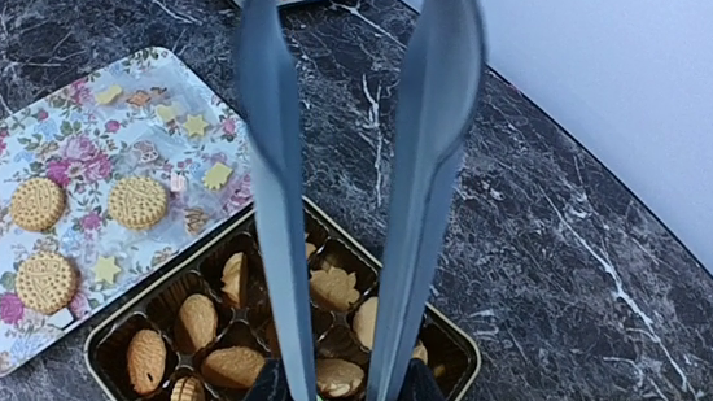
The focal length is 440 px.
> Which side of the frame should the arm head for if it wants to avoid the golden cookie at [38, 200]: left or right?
right
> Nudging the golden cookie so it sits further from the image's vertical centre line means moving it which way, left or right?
left
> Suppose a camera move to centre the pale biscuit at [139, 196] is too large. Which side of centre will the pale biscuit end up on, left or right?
right
